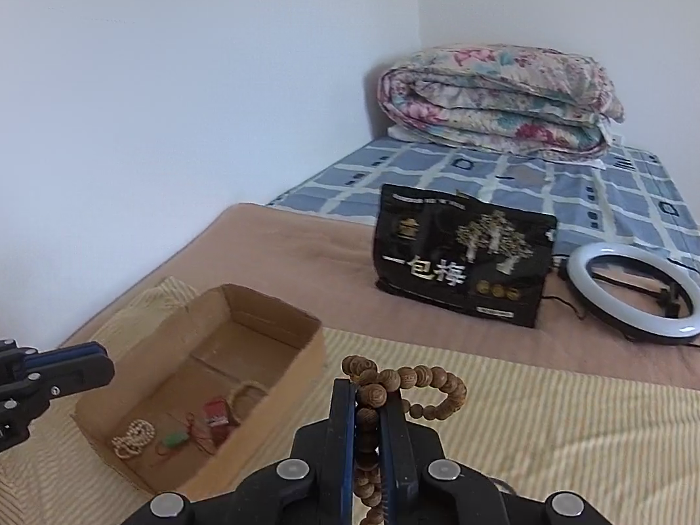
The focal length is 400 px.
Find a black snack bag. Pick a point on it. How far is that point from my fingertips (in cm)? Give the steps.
Where the fingertips would meet: pixel (360, 395), depth ≈ 12.9 cm
Black snack bag: pixel (462, 253), depth ≈ 49.8 cm
Ahead = object depth - fingertip depth = 49.8 - 12.9 = 36.9 cm
Right of the fingertips ≈ 13.1 cm
Down from the fingertips ≈ -7.6 cm
Straight-line distance = sqrt(ahead^2 + right^2 + down^2) = sqrt(36.9^2 + 13.1^2 + (-7.6)^2) = 39.9 cm
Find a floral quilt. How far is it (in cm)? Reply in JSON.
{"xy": [542, 102], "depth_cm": 97.7}
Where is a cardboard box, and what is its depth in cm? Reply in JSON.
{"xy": [232, 333], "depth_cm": 50.2}
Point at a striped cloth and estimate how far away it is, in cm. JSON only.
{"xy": [677, 466], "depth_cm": 28.3}
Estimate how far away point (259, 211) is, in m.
0.79
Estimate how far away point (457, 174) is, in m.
0.96
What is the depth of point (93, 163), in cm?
50.9
